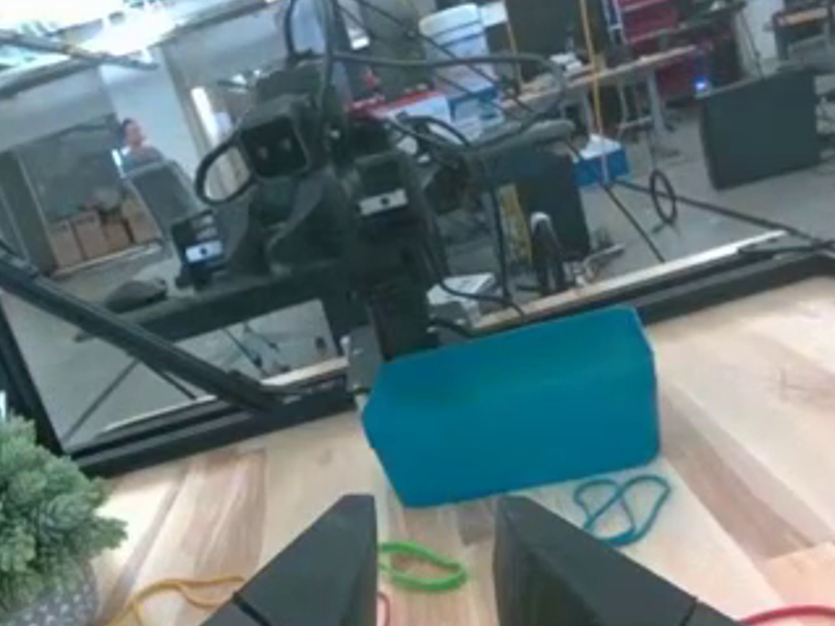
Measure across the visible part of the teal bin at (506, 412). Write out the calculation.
Physical size ≈ 17.3 cm
Edge pixels: (372, 442), (656, 379)
Size in pixels = √((656 - 372)² + (442 - 379)²) = 291 px
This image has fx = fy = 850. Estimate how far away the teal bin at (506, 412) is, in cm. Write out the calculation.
Distance = focal length · physical size / size in pixels = 850 · 17.3 / 291 = 50.5 cm
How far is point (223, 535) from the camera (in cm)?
60.0
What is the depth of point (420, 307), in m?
0.728
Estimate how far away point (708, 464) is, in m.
0.496
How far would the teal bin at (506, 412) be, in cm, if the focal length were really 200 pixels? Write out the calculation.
Distance = focal length · physical size / size in pixels = 200 · 17.3 / 291 = 11.9 cm
